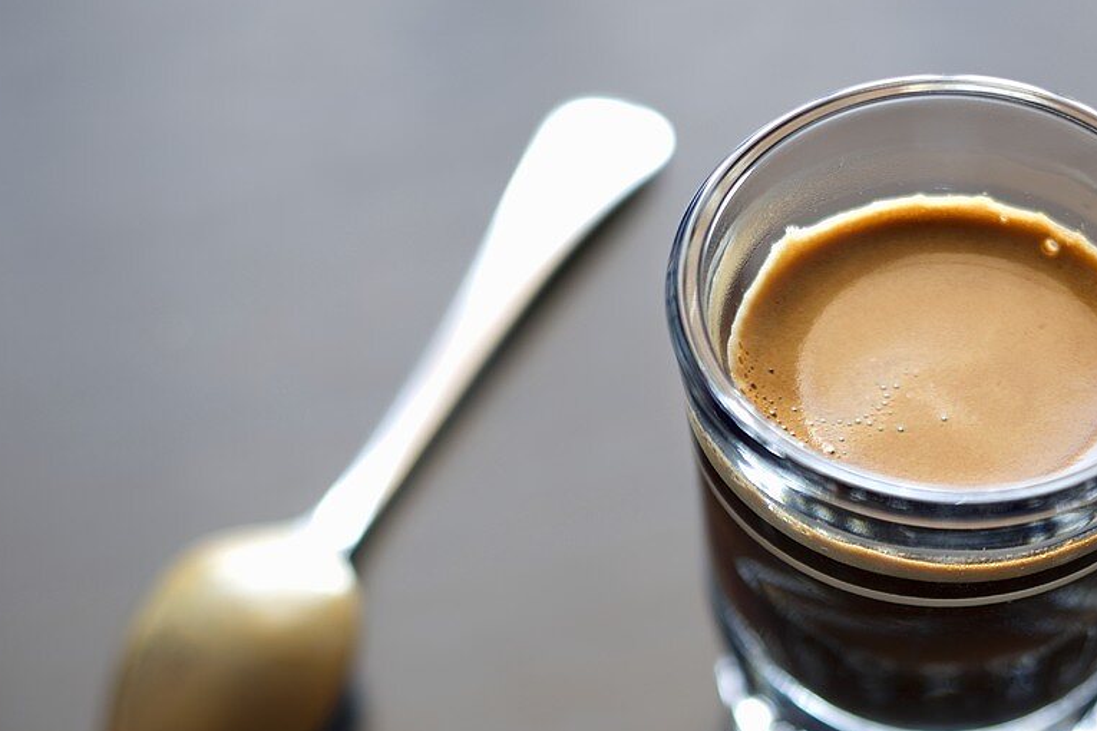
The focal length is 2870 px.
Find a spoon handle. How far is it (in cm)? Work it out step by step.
Position in the image: (502, 288)
Edges: (324, 541), (628, 102)
Size in pixels = √((628 - 324)² + (541 - 102)²) = 534 px
Real size ≈ 7.1 cm
Depth = focal length × real size / size in pixels = 2870 × 7.1 / 534 = 38.2 cm
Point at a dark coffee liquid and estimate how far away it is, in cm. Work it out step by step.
Position in the image: (951, 414)
Edges: (922, 727), (951, 197)
Size in pixels = √((951 - 922)² + (727 - 197)²) = 531 px
Real size ≈ 5.8 cm
Depth = focal length × real size / size in pixels = 2870 × 5.8 / 531 = 31.3 cm
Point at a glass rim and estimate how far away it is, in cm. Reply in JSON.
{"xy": [937, 496], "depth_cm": 28.1}
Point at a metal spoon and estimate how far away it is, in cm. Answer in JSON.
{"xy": [297, 578], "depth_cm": 35.2}
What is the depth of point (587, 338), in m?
0.381
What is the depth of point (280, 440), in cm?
37.3
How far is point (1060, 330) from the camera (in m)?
0.317
